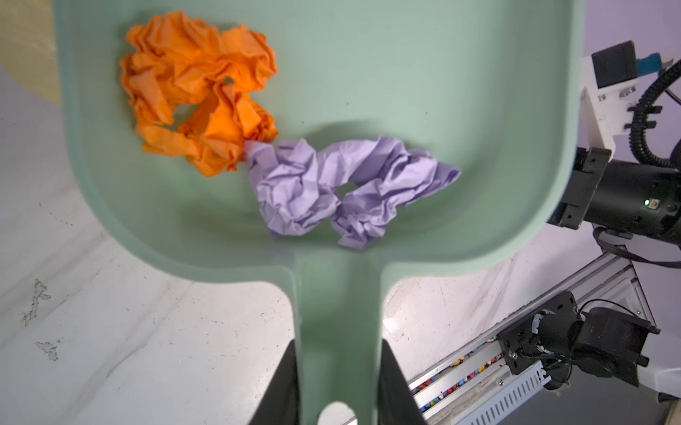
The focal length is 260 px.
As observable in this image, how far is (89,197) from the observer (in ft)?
0.22

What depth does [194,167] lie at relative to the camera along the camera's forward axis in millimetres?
96

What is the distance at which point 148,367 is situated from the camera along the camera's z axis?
0.32 metres

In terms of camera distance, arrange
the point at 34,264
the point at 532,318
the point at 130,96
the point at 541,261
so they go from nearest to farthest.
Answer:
the point at 130,96, the point at 34,264, the point at 532,318, the point at 541,261

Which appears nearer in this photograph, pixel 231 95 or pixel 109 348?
pixel 231 95

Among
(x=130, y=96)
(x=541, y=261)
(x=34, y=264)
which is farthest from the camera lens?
(x=541, y=261)

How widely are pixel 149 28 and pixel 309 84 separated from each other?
5.2cm

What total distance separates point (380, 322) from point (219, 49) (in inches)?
3.75

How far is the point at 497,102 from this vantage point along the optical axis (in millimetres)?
92

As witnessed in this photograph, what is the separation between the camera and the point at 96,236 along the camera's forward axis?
31.7 cm

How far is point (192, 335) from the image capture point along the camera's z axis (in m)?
0.33

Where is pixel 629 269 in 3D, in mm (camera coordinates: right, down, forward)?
(657, 121, 585)

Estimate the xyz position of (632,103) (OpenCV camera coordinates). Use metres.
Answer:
(0.247, -0.087, 0.217)

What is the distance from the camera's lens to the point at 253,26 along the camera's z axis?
0.09 m

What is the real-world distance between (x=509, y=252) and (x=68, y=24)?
13.2cm

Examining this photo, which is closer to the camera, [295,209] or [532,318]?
[295,209]

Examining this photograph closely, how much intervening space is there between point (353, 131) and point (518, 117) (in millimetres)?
56

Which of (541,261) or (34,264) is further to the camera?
(541,261)

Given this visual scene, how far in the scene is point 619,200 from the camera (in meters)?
0.22

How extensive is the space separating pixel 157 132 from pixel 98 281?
342mm

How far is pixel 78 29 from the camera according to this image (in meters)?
0.07

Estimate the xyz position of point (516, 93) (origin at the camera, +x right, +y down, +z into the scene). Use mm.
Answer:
(60, -38, 87)

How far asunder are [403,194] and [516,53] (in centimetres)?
5.8
